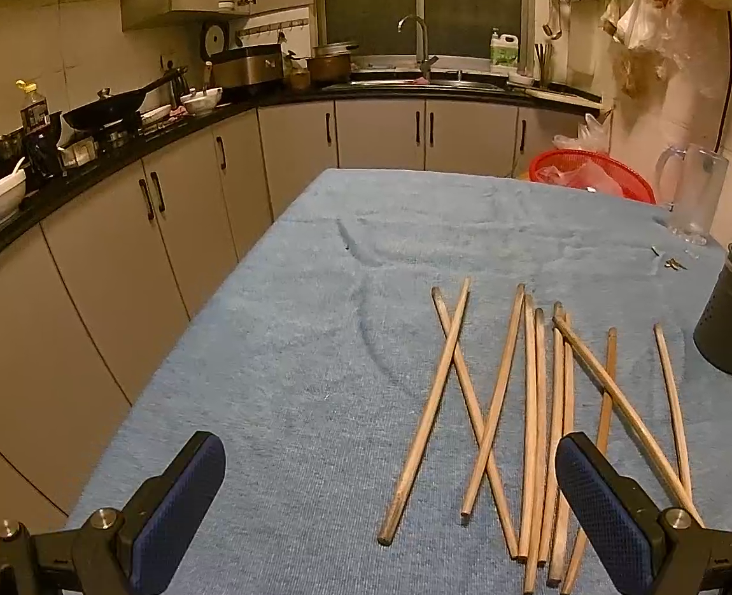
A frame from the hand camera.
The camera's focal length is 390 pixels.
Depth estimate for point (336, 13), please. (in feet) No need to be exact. 6 feet.
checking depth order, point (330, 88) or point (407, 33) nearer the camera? Point (330, 88).
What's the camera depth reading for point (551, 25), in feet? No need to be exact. 5 feet.
